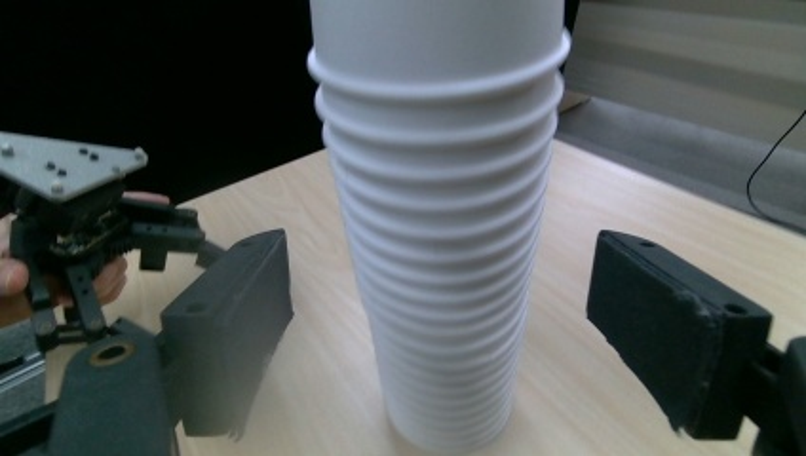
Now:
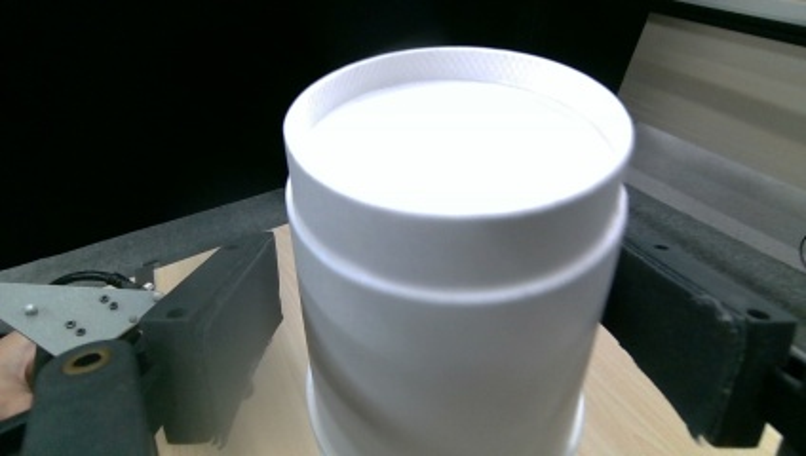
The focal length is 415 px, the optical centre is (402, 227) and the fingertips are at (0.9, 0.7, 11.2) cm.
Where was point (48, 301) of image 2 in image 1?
[26, 147]
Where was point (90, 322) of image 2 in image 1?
[71, 167]
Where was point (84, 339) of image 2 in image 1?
[66, 179]
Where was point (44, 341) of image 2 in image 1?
[23, 176]
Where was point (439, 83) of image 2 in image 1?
out of view
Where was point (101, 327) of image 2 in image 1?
[83, 173]
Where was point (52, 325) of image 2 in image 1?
[30, 166]
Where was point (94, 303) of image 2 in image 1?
[74, 155]
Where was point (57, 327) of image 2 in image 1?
[37, 168]
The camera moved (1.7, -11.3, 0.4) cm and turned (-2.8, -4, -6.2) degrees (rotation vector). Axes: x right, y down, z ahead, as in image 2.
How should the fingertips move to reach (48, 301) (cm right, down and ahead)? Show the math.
In image 1: (26, 147)
Lens distortion: small
With the camera's turn undone = (26, 147) rotated by (2.8, 4, 6.2) degrees = (83, 94)
Parallax in y = 94 - 301 = -207 px
Pixels from centre = 94 - 227 = -133 px
Depth = (focal length * move down - pixels from centre * move ahead) / parallax = (415 * (-11.3) - (-133) * 0.4) / (-207) = (-4689.5 - (-53.2)) / (-207) = -4636.3 / (-207) = 22.4 cm
Right of the camera: about -19.3 cm
Down from the camera: about 4.0 cm
Offset = (right, down, depth) - fingertips = (-19.3, 4.0, 22.4) - (0.9, 0.7, 11.2) = (-20.2, 3.3, 11.2) cm
Would closing now pinch that exact spot? no
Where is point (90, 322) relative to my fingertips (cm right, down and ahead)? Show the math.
In image 1: (71, 167)
Lens distortion: small
With the camera's turn undone = (71, 167) rotated by (2.8, 4, 6.2) degrees = (122, 117)
Parallax in y = 117 - 322 = -205 px
Pixels from centre = 117 - 227 = -110 px
Depth = (focal length * move down - pixels from centre * move ahead) / parallax = (415 * (-11.3) - (-110) * 0.4) / (-205) = (-4689.5 - (-44)) / (-205) = -4645.5 / (-205) = 22.7 cm
Right of the camera: about -17.3 cm
Down from the camera: about 5.2 cm
Offset = (right, down, depth) - fingertips = (-17.3, 5.2, 22.7) - (0.9, 0.7, 11.2) = (-18.2, 4.5, 11.5) cm
Would closing now pinch that exact spot? no
